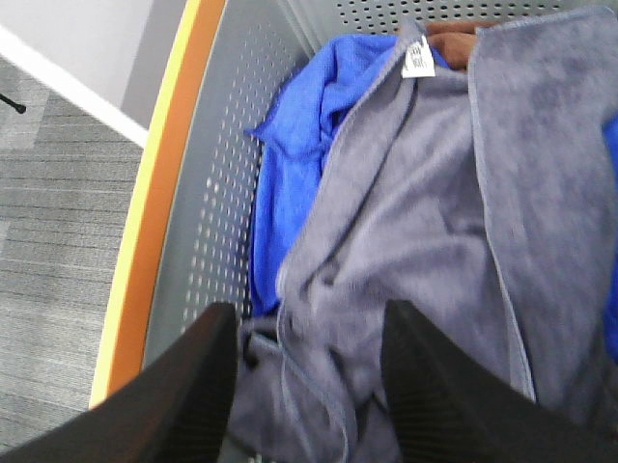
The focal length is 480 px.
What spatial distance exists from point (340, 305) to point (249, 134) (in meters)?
0.140

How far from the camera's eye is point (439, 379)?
3.21 inches

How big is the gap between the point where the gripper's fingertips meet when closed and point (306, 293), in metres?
0.183

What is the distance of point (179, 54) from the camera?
27.6 centimetres

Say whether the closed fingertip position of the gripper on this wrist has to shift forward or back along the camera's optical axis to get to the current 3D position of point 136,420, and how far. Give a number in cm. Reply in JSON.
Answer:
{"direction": "back", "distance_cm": 5.2}

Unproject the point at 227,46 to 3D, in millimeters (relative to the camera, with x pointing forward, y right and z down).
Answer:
(309, -52, -106)

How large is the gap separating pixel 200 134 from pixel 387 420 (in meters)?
0.205

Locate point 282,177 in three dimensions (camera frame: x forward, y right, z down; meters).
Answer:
(0.353, -0.018, -0.024)

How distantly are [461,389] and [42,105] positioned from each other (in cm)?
174.5

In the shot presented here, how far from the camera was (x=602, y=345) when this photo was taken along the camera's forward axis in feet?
0.874

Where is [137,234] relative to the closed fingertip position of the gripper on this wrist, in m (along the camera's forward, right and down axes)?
(0.128, -0.088, -0.019)

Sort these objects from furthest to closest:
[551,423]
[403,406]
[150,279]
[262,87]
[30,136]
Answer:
[30,136], [262,87], [150,279], [403,406], [551,423]

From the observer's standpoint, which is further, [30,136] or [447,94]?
[30,136]

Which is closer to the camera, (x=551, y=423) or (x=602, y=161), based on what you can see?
(x=551, y=423)

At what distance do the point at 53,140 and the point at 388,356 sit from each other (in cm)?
160.4

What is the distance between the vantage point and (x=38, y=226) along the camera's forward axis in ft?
4.619

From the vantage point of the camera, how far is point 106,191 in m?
1.353

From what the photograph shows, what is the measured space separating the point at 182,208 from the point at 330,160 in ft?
0.351

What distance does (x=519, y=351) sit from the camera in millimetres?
262

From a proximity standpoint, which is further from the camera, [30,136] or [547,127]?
[30,136]

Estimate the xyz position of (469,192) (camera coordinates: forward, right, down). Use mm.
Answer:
(303, 103, -11)

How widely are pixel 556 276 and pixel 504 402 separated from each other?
0.742ft

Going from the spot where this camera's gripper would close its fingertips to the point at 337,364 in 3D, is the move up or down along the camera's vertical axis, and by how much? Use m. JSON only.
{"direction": "down", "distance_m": 0.063}

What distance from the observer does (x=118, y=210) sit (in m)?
1.319

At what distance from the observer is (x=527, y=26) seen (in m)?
0.313

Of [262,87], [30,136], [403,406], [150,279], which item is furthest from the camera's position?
[30,136]

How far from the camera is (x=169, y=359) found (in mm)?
88
